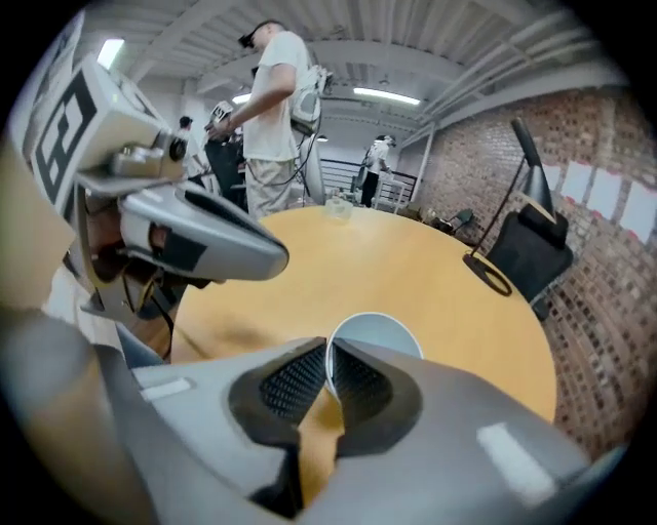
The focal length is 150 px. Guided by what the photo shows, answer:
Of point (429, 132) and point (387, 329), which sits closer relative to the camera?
point (387, 329)

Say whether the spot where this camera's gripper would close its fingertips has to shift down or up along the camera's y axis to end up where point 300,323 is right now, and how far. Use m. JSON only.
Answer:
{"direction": "down", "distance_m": 0.042}

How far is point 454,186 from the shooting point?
2128 millimetres

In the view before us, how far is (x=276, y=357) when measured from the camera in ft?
0.236

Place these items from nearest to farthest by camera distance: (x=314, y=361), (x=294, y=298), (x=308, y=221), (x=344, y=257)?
(x=314, y=361), (x=294, y=298), (x=344, y=257), (x=308, y=221)

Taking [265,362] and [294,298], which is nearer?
[265,362]

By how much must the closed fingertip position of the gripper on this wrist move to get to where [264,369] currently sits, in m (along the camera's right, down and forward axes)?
(-0.023, -0.003, -0.047)

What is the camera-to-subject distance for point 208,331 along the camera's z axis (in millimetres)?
179

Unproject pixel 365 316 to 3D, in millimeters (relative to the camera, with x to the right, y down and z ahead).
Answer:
(30, 47, 122)

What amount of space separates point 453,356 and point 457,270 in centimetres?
31.5

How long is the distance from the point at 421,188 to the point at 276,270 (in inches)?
186.70

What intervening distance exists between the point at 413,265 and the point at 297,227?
1.212 feet

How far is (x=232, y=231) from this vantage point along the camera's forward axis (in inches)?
3.09

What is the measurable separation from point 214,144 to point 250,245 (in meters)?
1.712

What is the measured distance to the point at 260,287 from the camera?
0.266m

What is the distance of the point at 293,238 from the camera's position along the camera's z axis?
16.86 inches

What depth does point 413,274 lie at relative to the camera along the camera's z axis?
354mm

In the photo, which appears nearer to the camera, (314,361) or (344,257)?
(314,361)

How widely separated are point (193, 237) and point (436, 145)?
4736 mm

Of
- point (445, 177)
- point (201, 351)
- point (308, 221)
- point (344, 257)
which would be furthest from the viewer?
point (445, 177)

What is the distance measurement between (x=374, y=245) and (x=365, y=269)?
0.128m

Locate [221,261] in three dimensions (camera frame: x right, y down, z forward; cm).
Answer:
(-6.1, 0.1, 7.6)

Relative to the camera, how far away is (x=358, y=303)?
26.5 centimetres

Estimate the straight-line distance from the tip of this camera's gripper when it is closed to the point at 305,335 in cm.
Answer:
11.4

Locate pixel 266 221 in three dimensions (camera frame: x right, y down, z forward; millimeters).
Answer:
(-219, -133, 505)

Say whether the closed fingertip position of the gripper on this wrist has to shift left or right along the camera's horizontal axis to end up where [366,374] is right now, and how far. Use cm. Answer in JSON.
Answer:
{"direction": "right", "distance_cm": 2.5}

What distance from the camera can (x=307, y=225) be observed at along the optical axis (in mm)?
517
